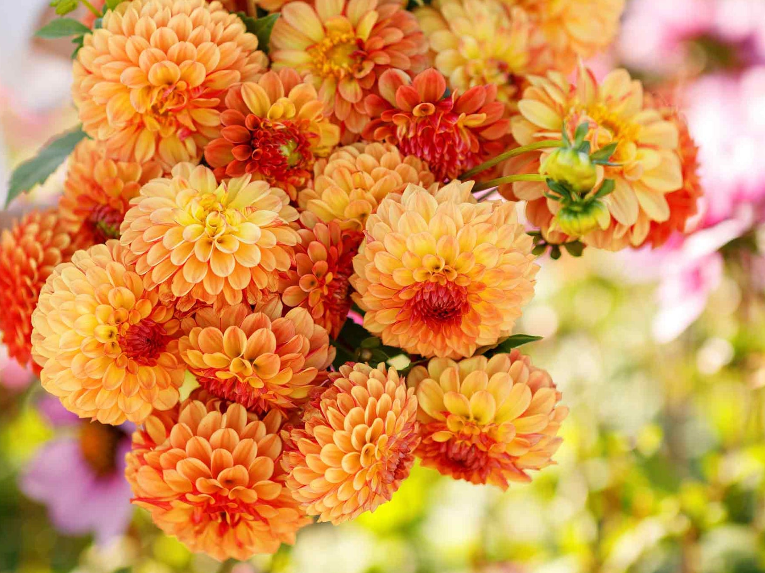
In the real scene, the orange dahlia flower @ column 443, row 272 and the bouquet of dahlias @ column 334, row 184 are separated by 7.0 cm, point to point.
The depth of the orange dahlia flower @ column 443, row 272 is 56.8 cm.
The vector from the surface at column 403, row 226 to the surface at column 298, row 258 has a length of 5.3 cm.
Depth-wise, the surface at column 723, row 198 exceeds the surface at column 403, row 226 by 32.4 cm.
